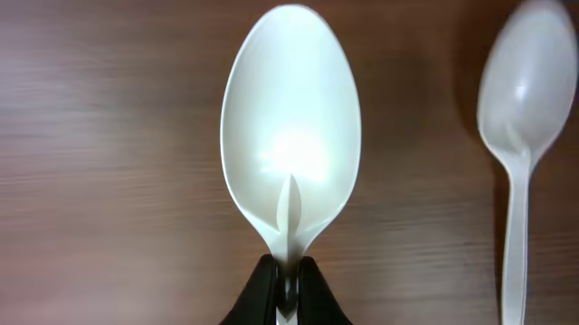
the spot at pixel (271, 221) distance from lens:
0.09 m
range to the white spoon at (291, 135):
0.09 m
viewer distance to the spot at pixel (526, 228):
0.14 m
